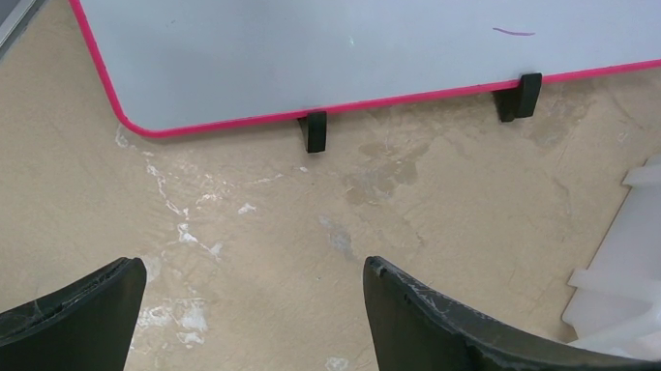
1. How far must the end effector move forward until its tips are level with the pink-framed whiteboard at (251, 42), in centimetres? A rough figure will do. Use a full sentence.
Counting only the direction the gripper points, the pink-framed whiteboard is ahead of the jaw tips by 16cm.
